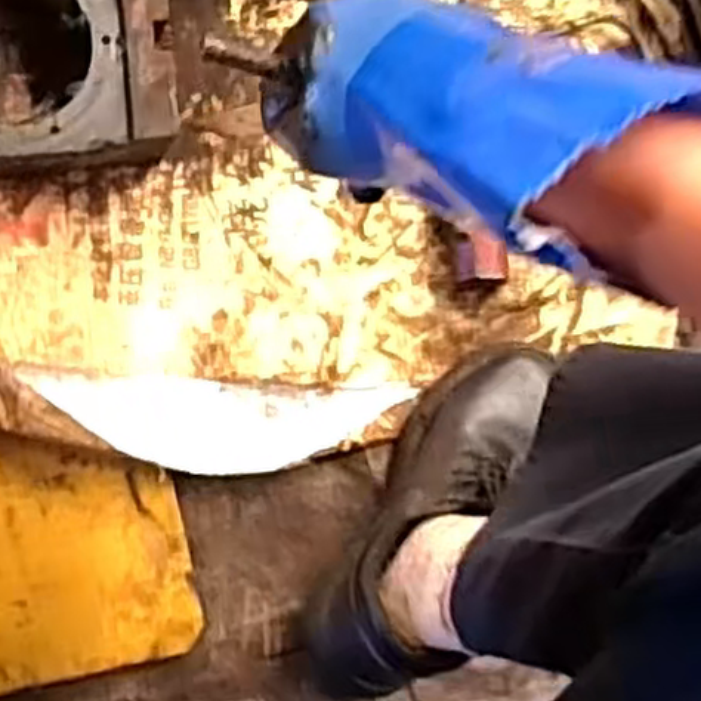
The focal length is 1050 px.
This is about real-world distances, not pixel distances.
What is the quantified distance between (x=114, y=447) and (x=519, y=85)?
0.46 metres

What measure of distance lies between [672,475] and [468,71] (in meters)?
0.22

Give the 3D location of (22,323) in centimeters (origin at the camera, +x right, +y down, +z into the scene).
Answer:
(-23.1, -1.9, 71.9)

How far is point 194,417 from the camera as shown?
750mm

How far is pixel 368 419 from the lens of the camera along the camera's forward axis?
78.0cm

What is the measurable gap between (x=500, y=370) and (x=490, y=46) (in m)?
0.43

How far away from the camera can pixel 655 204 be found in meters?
0.34

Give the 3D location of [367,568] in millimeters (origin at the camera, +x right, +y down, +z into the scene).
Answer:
(7, 136, 690)

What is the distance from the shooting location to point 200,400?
0.75 metres

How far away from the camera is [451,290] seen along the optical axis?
0.80m

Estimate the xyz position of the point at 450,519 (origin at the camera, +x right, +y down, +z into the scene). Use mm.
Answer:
(57, 101, 675)

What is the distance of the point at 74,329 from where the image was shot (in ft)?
2.38

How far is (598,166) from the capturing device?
1.130 ft

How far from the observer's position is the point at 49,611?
72.8 cm

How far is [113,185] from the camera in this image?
0.75m
